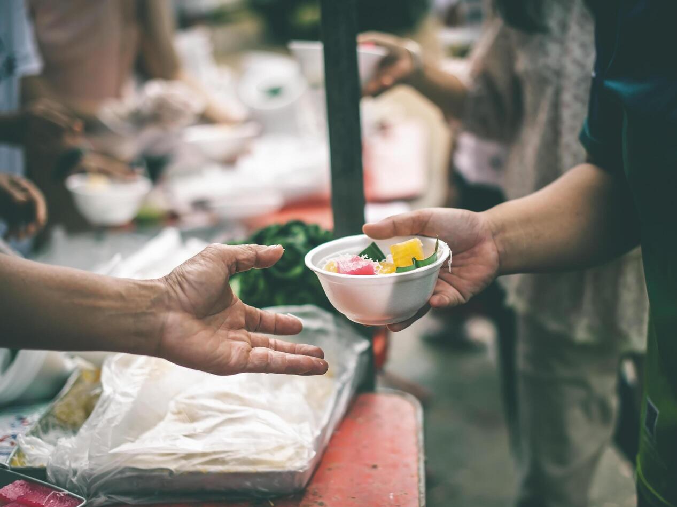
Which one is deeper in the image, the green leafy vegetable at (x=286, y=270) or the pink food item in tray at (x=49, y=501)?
The green leafy vegetable
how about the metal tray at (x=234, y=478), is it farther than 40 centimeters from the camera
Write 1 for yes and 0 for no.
1
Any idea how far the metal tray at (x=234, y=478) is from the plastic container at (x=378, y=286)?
24.6 centimeters
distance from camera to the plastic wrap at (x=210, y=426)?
68.0 centimeters
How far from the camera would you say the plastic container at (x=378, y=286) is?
59.2 centimeters
